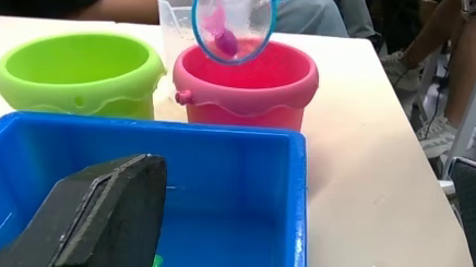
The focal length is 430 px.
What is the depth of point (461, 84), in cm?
140.4
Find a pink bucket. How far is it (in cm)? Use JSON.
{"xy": [268, 90], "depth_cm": 29.7}
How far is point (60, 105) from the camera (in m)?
0.281
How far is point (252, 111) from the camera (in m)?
0.297
